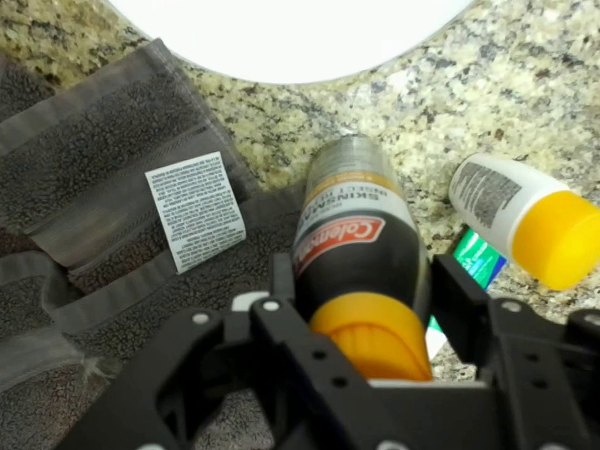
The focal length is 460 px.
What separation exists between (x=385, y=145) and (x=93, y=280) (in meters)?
0.194

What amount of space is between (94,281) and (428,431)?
0.760 feet

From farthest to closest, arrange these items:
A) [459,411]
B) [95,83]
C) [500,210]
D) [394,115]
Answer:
[394,115]
[95,83]
[500,210]
[459,411]

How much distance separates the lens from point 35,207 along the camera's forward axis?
25.2 centimetres

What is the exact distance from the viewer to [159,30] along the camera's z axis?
264mm

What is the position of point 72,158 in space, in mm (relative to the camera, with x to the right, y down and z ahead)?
(-128, -37, 253)

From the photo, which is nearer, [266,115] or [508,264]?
[266,115]

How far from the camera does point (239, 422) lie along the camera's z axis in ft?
1.046

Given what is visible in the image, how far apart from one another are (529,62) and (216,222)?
0.204 meters

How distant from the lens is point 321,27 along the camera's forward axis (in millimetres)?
266

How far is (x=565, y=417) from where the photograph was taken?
7.8cm

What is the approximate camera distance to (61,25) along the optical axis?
262mm

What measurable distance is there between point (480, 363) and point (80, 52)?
266mm

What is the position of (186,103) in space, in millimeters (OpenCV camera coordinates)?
(-67, -72, 267)

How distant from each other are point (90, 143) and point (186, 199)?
0.061m

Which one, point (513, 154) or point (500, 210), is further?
point (513, 154)

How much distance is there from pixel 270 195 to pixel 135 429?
0.713 ft

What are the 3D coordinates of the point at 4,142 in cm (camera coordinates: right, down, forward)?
(-16.2, -4.5, 24.5)

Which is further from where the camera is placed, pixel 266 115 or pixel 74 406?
pixel 74 406

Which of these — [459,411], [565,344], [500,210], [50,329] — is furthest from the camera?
[50,329]

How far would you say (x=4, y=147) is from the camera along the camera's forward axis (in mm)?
245

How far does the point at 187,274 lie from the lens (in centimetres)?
26.4

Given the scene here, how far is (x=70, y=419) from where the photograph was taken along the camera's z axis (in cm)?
32.9
